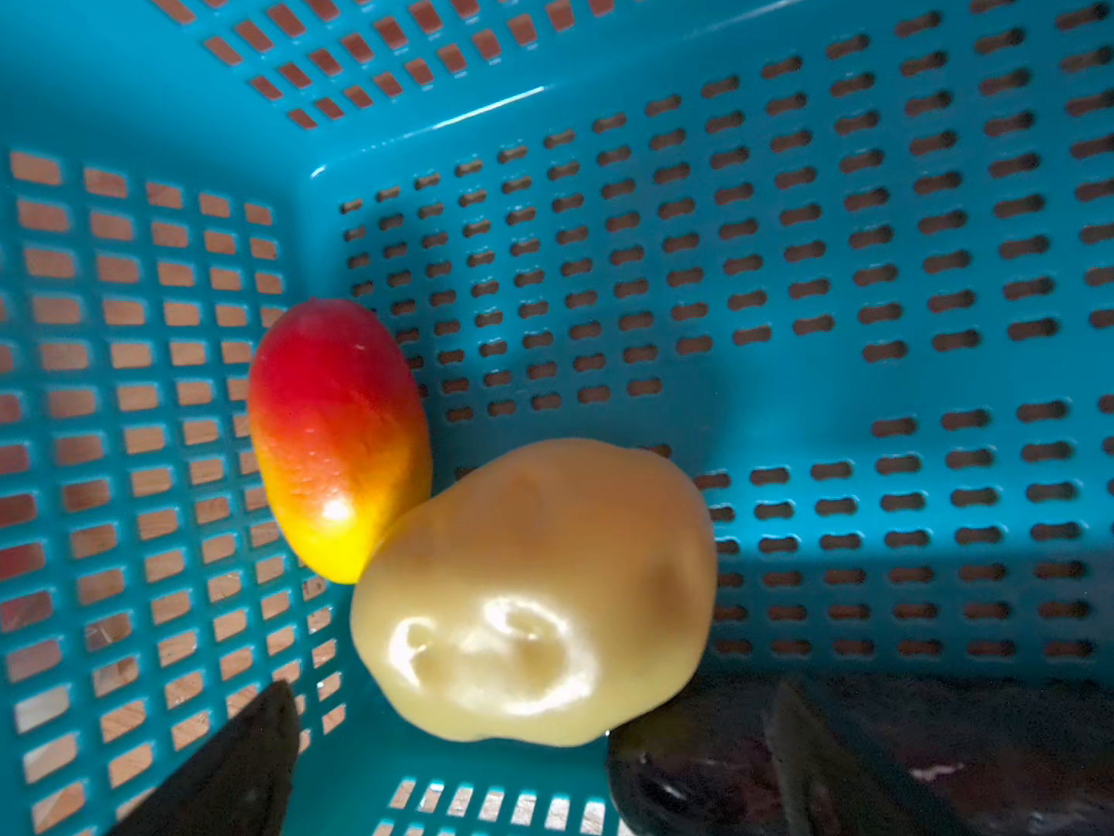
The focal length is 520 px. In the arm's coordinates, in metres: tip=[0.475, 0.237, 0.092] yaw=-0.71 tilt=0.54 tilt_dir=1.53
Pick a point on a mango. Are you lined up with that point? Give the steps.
Mango: pixel (337, 433)
Going straight down, the gripper lands at: (558, 659)
Gap right in the image ≈ -0.064 m
Gap up in the image ≈ 0.042 m
Image right, in the arm's axes = (cos(yaw), sin(yaw)) = (cos(-0.71), sin(-0.71)) = (0.758, -0.652)
Image up, in the arm's axes = (-sin(yaw), cos(yaw)) = (0.652, 0.758)
Move = gap right × image right + gap up × image up = -0.064 × (0.758, -0.652) + 0.042 × (0.652, 0.758) = (-0.021, 0.074) m
New position = tip + move = (0.475, 0.237) + (-0.021, 0.074) = (0.454, 0.311) m
Distance to move = √((-0.021)² + 0.074²) = 0.077 m
Lined up (within 0.02 m)? 0.077 ≥ 0.02, so no
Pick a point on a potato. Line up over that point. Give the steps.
Potato: pixel (530, 594)
Going straight down, the gripper lands at: (558, 659)
Gap right in the image ≈ -0.006 m
Gap up in the image ≈ 0.013 m
Image right, in the arm's axes = (cos(yaw), sin(yaw)) = (cos(-0.71), sin(-0.71)) = (0.758, -0.652)
Image up, in the arm's axes = (-sin(yaw), cos(yaw)) = (0.652, 0.758)
Move = gap right × image right + gap up × image up = -0.006 × (0.758, -0.652) + 0.013 × (0.652, 0.758) = (0.004, 0.014) m
New position = tip + move = (0.475, 0.237) + (0.004, 0.014) = (0.479, 0.251) m
Distance to move = √(0.004² + 0.014²) = 0.015 m
Already lined up (within 0.02 m)? 0.015 < 0.02, so yes
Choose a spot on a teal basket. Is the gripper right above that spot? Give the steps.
Teal basket: pixel (858, 200)
Going straight down, the gripper lands at: (558, 659)
Gap right in the image ≈ 0.063 m
Gap up in the image ≈ 0.098 m
Image right, in the arm's axes = (cos(yaw), sin(yaw)) = (cos(-0.71), sin(-0.71)) = (0.758, -0.652)
Image up, in the arm's axes = (-sin(yaw), cos(yaw)) = (0.652, 0.758)
Move = gap right × image right + gap up × image up = 0.063 × (0.758, -0.652) + 0.098 × (0.652, 0.758) = (0.112, 0.033) m
New position = tip + move = (0.475, 0.237) + (0.112, 0.033) = (0.587, 0.270) m
Distance to move = √(0.112² + 0.033²) = 0.117 m
Lined up (within 0.02 m)? 0.117 ≥ 0.02, so no
